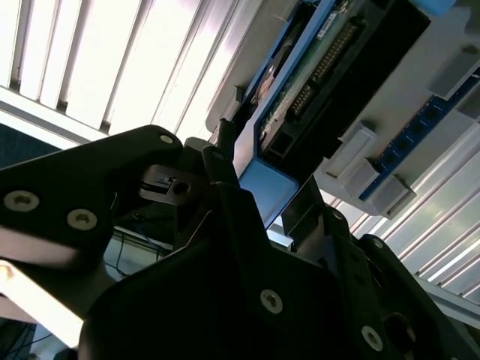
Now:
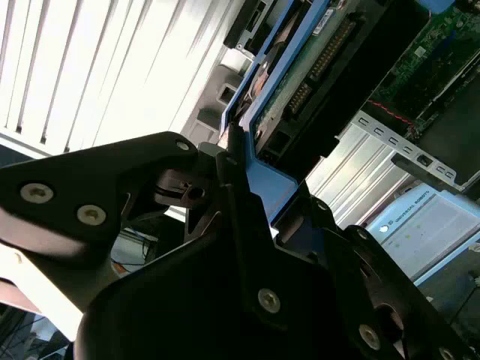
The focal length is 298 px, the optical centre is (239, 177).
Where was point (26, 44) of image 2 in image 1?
out of view
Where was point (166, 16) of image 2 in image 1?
out of view
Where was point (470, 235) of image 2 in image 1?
out of view
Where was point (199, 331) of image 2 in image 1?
on the gripper
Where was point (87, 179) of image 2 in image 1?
on the gripper
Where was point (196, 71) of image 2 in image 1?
[200, 74]
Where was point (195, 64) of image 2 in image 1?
[198, 61]
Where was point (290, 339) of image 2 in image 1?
on the gripper
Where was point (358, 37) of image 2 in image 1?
moved
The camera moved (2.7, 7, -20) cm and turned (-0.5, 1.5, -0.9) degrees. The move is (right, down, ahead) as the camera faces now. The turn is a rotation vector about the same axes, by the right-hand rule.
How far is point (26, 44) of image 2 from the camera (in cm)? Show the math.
Same point in image 1: out of view, so can't triangulate
Estimated depth: about 42.5 cm
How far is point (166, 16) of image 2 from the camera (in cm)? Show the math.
Same point in image 1: out of view, so can't triangulate
Estimated depth: about 40.8 cm
